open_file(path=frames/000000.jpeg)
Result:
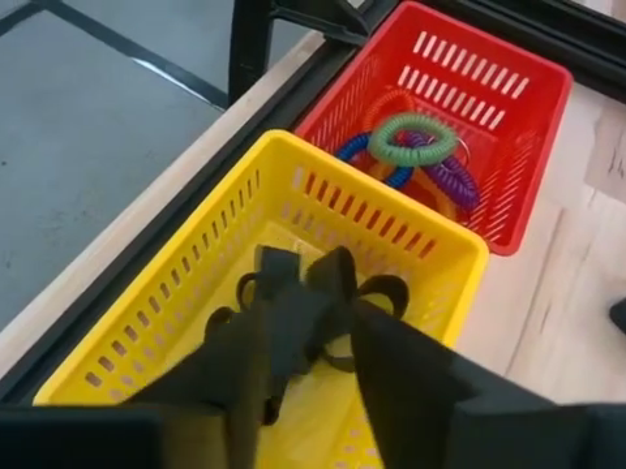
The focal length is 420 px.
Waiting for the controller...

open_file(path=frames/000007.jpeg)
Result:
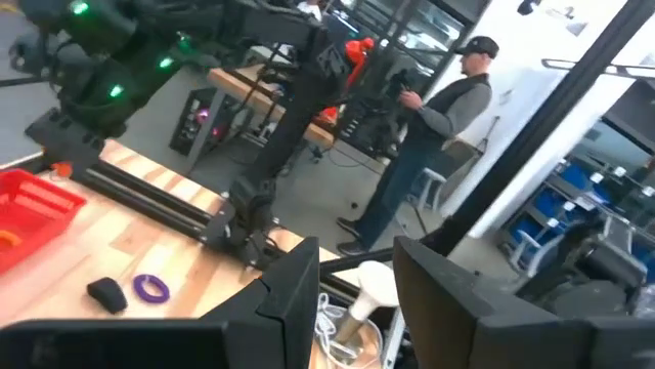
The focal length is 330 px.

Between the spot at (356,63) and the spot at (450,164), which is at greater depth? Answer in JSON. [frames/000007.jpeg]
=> {"value": "spot at (450,164)"}
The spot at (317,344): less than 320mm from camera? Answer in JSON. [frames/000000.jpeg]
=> {"value": true}
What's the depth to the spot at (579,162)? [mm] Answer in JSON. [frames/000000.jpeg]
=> {"value_mm": 320}
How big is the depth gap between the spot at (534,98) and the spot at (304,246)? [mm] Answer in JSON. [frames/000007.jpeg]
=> {"value_mm": 3891}
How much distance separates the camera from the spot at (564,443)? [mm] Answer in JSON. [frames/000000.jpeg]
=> {"value_mm": 41}
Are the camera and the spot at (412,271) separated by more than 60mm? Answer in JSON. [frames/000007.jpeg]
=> {"value": true}
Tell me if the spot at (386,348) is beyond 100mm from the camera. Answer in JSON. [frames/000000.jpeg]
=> {"value": false}
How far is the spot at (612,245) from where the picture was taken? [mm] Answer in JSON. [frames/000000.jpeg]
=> {"value_mm": 285}
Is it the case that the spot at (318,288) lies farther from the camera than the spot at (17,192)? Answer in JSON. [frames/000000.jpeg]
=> {"value": false}
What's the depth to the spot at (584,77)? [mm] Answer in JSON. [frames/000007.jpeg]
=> {"value_mm": 514}
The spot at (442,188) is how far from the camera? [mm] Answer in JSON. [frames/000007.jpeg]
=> {"value_mm": 3043}
